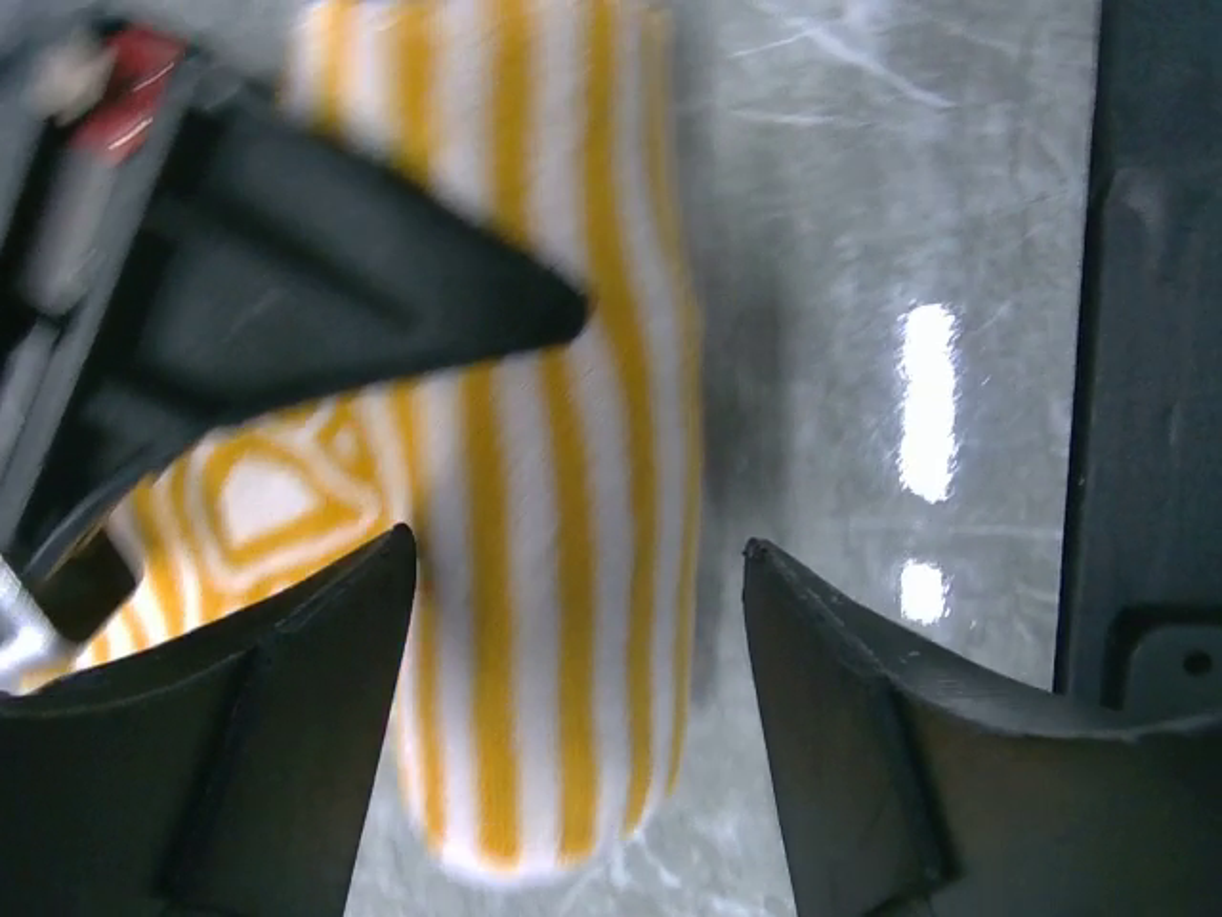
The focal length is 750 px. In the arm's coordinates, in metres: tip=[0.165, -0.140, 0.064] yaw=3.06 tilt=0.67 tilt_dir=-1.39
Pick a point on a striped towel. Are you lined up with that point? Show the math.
Striped towel: at (541, 476)
Spot straight below the gripper: (601, 521)
Offset right in the image ≈ -0.013 m
Offset up in the image ≈ 0.010 m
Image right, in the arm's axes = (cos(yaw), sin(yaw)) = (cos(3.06), sin(3.06)) = (-0.997, 0.082)
Image up, in the arm's axes = (-sin(yaw), cos(yaw)) = (-0.082, -0.997)
Move = offset right · image right + offset up · image up = -0.013 · (-0.997, 0.082) + 0.010 · (-0.082, -0.997) = (0.012, -0.011) m
New position = tip + move = (0.165, -0.140) + (0.012, -0.011) = (0.177, -0.151) m
Distance to move = √(0.012² + (-0.011)²) = 0.016 m
Lined up (within 0.02 m)? 0.016 < 0.02, so yes
